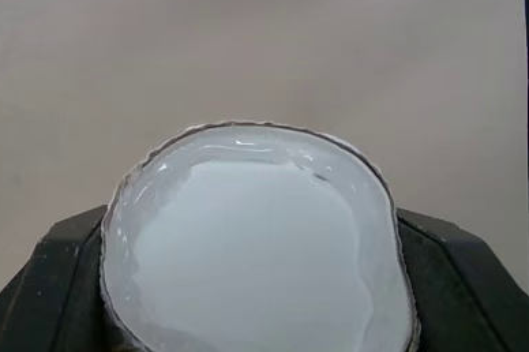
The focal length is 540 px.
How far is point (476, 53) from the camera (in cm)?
24.3
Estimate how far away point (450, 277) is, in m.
0.073
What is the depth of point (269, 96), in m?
0.217
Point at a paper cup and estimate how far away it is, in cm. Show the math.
Pixel: (255, 283)
Edges: (109, 317), (415, 317)
Span in pixels = 415 − 109 = 306 px
True span ≈ 4.4 cm
Depth = focal length × true span ÷ span in pixels = 540 × 4.4 ÷ 306 = 7.8 cm
